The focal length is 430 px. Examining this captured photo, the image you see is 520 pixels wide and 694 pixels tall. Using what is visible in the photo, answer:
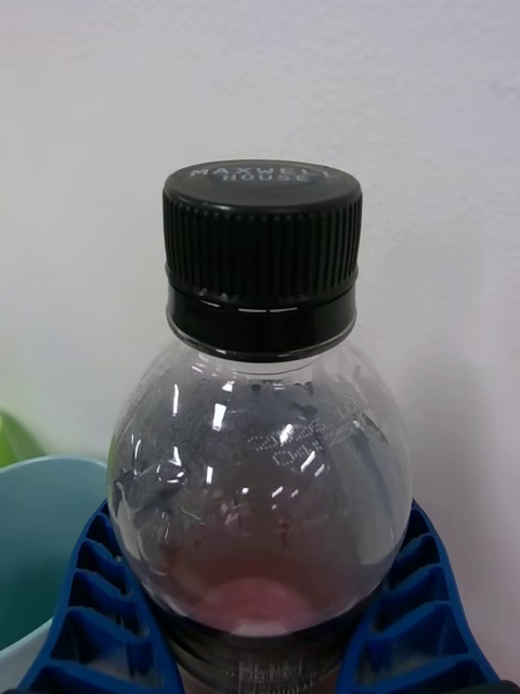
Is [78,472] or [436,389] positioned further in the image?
[78,472]

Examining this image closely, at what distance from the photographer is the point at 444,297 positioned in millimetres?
150

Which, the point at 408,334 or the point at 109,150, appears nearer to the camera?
the point at 408,334

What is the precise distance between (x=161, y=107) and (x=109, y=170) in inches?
1.86

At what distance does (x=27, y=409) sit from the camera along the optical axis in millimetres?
400

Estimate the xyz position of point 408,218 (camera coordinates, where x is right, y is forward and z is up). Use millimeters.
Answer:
(53, 146, 45)

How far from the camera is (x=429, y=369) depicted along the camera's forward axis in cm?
16.5

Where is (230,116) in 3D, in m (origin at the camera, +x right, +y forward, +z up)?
(-0.010, 0.166, 0.092)

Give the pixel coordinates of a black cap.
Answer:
(261, 260)

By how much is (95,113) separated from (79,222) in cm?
6.2

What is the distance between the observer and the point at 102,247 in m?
0.240

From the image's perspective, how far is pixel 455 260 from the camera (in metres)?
0.144

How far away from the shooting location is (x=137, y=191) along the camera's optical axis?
20.8 centimetres

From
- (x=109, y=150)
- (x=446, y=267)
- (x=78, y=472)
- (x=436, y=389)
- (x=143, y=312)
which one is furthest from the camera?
(x=78, y=472)

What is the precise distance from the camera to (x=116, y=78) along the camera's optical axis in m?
0.187

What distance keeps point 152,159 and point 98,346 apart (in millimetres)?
138

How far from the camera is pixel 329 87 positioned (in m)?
0.144

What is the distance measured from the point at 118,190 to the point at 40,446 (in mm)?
303
